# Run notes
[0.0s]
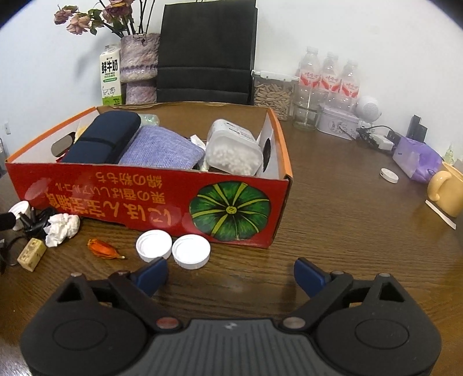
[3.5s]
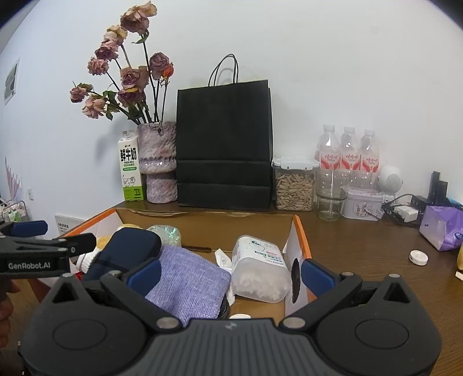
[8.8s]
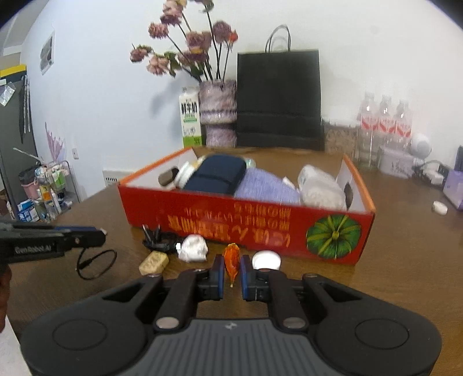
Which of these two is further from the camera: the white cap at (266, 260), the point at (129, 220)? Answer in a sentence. The point at (129, 220) is the more distant one.
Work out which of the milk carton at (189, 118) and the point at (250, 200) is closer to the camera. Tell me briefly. Looks like the point at (250, 200).
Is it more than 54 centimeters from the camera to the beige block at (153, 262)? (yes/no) no
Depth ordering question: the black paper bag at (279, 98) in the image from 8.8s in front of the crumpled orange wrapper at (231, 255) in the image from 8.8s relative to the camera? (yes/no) no
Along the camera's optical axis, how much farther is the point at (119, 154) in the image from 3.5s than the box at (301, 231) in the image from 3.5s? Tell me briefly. Around 36 centimeters, I think.
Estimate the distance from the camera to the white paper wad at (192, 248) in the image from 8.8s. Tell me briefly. 24 centimeters or so.
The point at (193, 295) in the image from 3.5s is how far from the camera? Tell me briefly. Depth: 19 centimeters.
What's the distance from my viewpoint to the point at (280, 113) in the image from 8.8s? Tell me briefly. 57 centimeters, roughly.
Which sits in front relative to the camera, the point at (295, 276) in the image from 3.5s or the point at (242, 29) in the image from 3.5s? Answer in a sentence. It's the point at (295, 276) in the image from 3.5s.
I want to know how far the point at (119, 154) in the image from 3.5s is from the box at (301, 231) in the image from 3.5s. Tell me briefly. Roughly 61 centimeters.
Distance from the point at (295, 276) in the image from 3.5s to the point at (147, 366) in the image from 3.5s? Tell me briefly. Estimated: 21 centimeters.
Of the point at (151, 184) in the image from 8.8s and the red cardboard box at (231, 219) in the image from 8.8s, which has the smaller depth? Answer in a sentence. The red cardboard box at (231, 219) in the image from 8.8s is the nearer one.
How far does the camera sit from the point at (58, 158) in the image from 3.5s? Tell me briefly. 85 centimeters.
